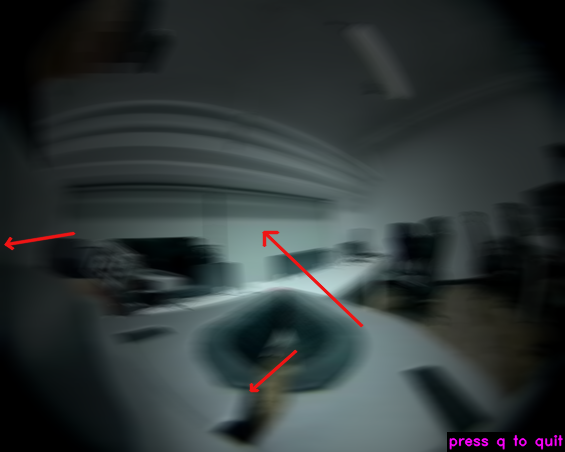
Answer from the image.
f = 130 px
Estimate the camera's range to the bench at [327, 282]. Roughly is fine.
1.1 m.
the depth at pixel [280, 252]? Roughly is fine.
1.6 m.
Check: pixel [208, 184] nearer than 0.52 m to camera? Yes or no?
No.
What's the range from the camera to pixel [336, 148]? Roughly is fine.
2.4 m.
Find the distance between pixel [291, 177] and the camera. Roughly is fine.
1.7 m.
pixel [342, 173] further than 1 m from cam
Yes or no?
Yes.
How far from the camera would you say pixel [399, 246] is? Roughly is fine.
1.5 m.
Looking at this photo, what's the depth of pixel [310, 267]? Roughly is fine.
1.5 m.
